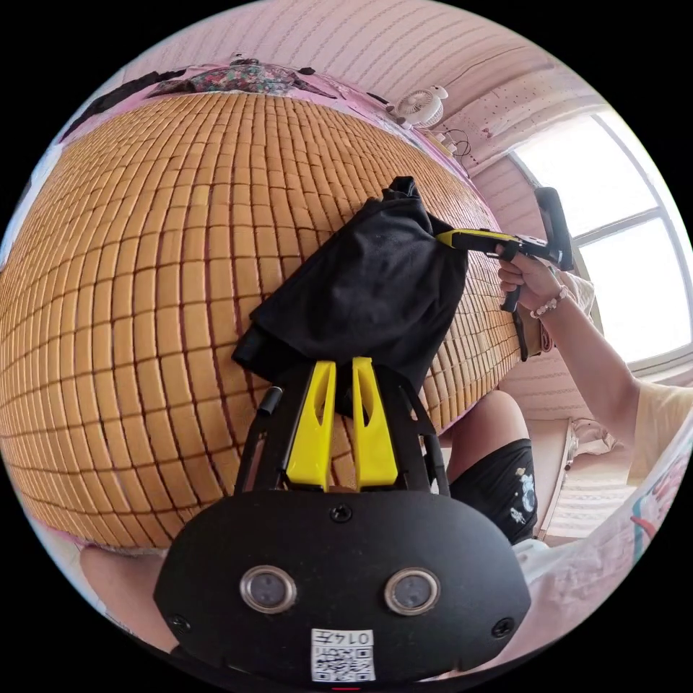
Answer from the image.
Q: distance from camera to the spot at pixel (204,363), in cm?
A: 12.8 centimetres
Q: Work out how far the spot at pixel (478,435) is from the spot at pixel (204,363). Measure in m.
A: 0.406 metres
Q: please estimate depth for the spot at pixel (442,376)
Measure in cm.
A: 25.2 centimetres
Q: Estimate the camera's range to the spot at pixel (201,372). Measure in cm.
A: 12.5 centimetres
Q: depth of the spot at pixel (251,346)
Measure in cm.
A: 14.2 centimetres
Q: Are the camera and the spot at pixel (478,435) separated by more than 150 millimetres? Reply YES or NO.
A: YES
